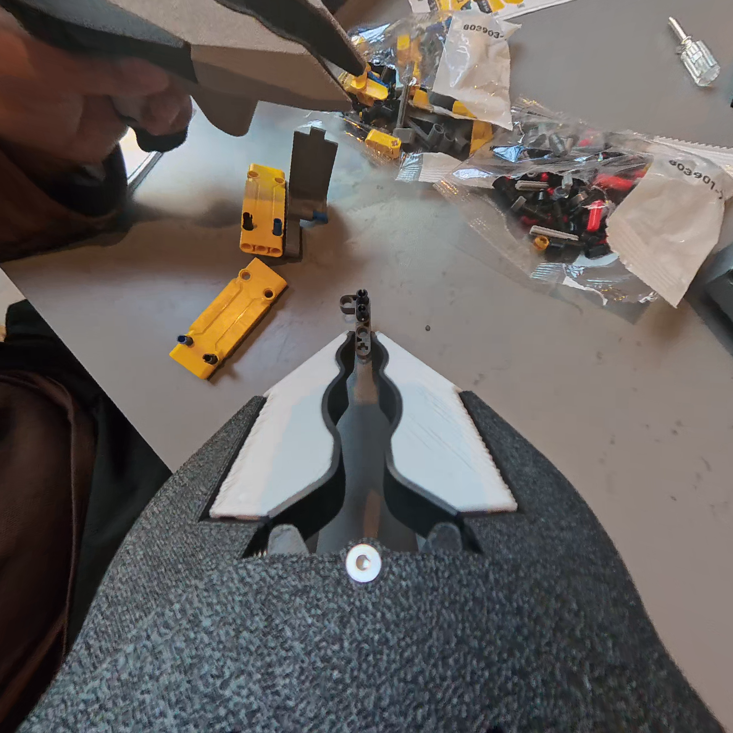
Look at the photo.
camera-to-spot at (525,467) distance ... 2.9 inches
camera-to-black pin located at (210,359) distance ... 6.6 inches
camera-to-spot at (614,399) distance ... 5.5 inches
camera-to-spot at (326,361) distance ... 4.4 inches
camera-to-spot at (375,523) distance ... 5.5 inches
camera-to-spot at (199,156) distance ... 9.2 inches
